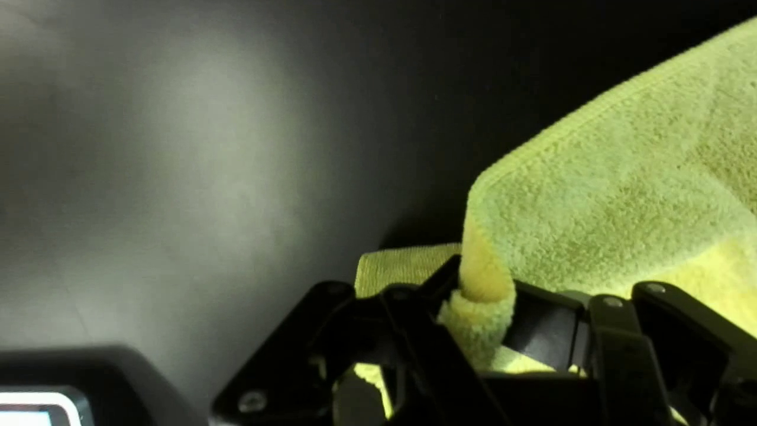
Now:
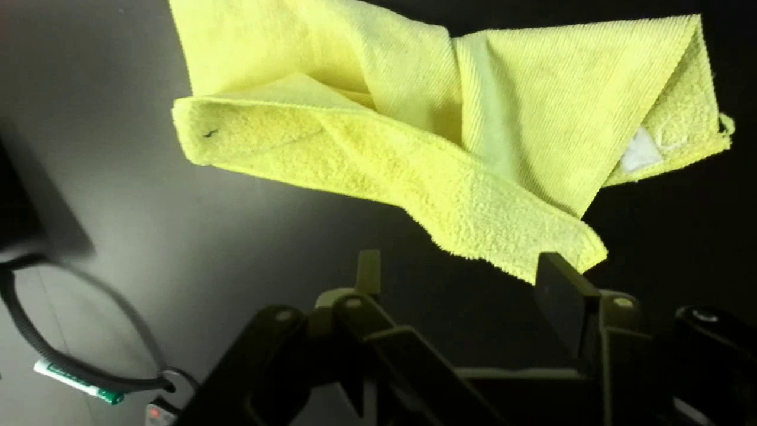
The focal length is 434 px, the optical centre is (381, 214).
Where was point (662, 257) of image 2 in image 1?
out of view
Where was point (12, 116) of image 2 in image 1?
[140, 364]
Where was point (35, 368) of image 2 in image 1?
out of view
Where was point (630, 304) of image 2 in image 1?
on the gripper
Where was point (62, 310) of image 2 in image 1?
out of view
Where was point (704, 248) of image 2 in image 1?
out of view
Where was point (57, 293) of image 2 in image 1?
out of view
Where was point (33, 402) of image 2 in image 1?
out of view
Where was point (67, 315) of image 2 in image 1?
out of view
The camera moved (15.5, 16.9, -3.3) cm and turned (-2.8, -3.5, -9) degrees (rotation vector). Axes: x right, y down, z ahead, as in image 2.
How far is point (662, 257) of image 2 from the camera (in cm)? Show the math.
Same point in image 1: out of view, so can't triangulate
Depth ≈ 27.1 cm
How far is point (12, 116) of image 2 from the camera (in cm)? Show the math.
Same point in image 1: (140, 364)
Lens distortion: small
Corrected for the turn = (140, 364) rotated by (2.8, 3.5, 9) degrees = (159, 301)
Parallax in y = 301 − 116 = 185 px
Pixels from centre = 301 − 214 = 87 px
Depth = (focal length × move down − pixels from centre × move ahead) ÷ parallax = (434 × 16.9 − 87 × (-3.3)) ÷ 185 = (7334.6 − (-287.1)) ÷ 185 = 7621.7 ÷ 185 = 41.2 cm
